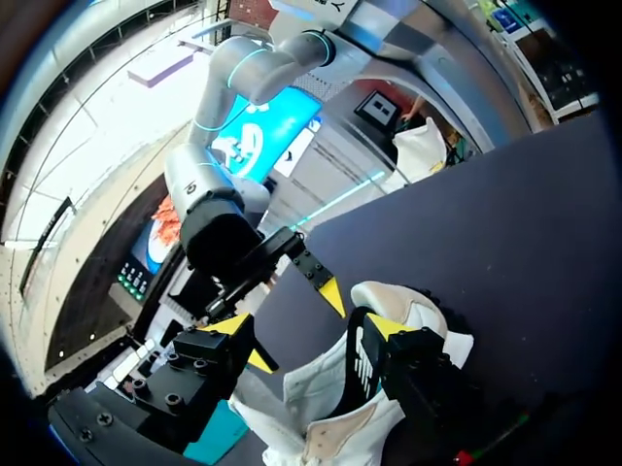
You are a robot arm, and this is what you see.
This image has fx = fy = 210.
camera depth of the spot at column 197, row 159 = 10.7 inches
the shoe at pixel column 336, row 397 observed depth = 6.1 inches
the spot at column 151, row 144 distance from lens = 158.4 inches
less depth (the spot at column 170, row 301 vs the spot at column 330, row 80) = the spot at column 330, row 80
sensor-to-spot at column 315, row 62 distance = 15.2 inches
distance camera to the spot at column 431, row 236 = 11.0 inches
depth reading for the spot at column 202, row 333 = 2.8 inches
